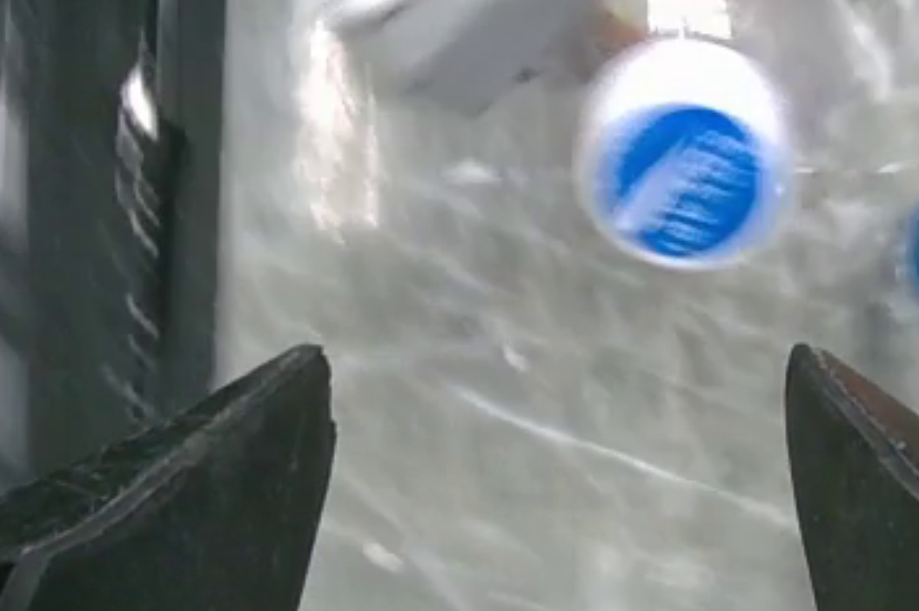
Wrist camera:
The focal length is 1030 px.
depth reading for the blue label near (685, 178):
207 millimetres
width (the blue label near (685, 178)):
32 millimetres
